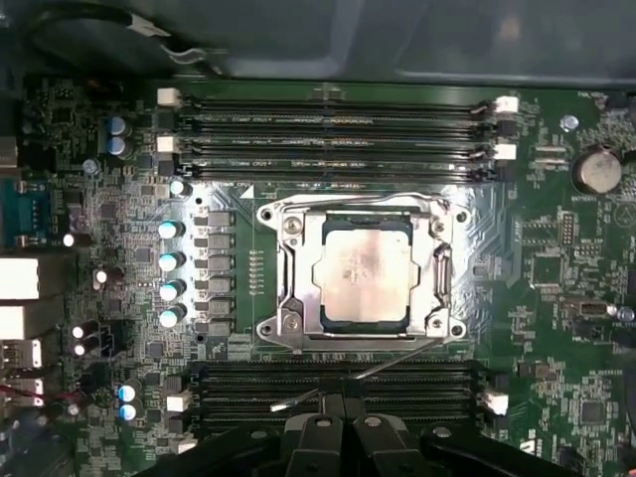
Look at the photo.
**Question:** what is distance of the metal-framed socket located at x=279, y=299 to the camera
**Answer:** about 18.8 centimetres

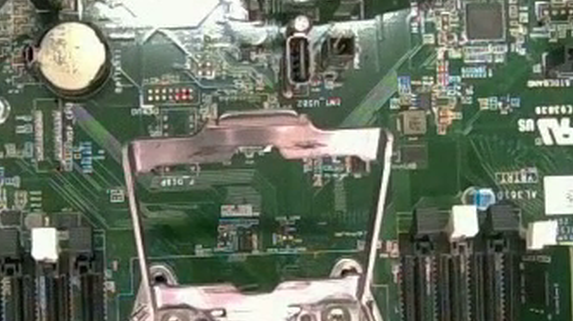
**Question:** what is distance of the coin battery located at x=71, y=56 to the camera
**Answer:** about 19.8 centimetres

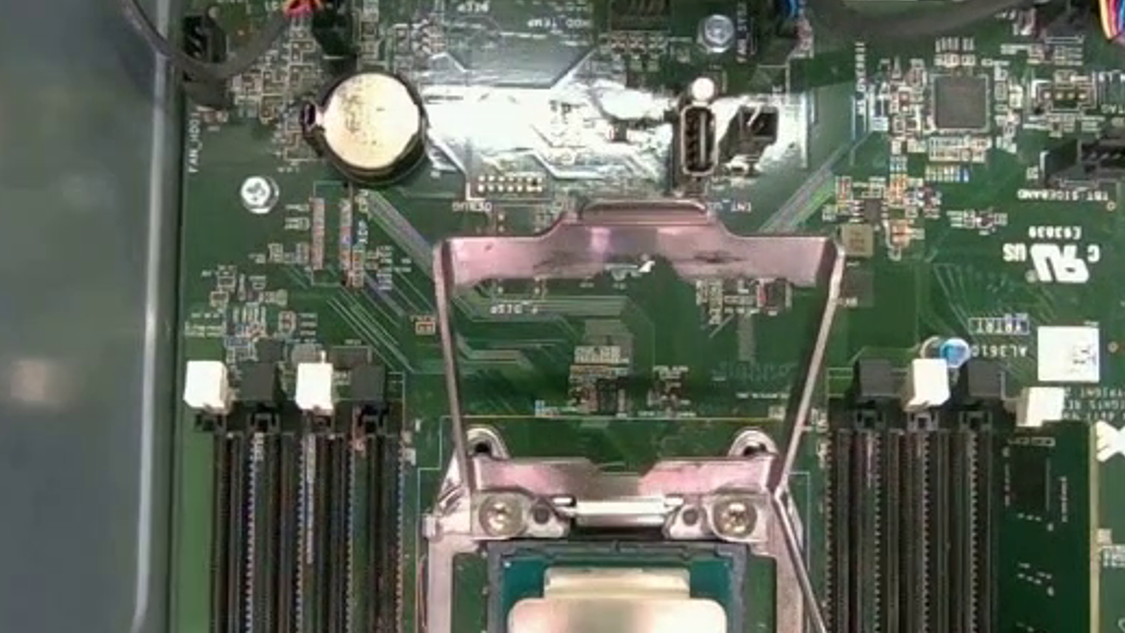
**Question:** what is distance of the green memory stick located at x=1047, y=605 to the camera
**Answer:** about 15.5 centimetres

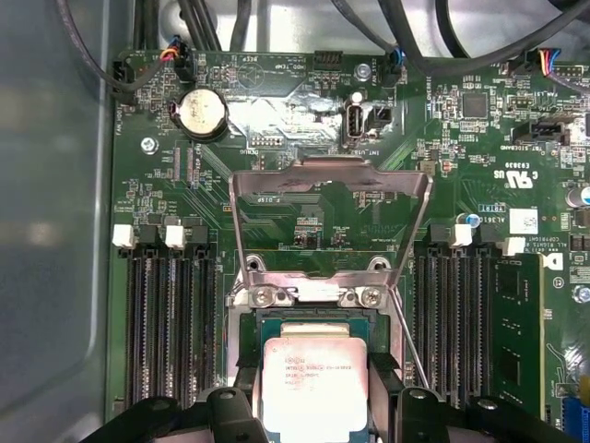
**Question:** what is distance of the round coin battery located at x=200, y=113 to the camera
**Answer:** about 15.7 centimetres

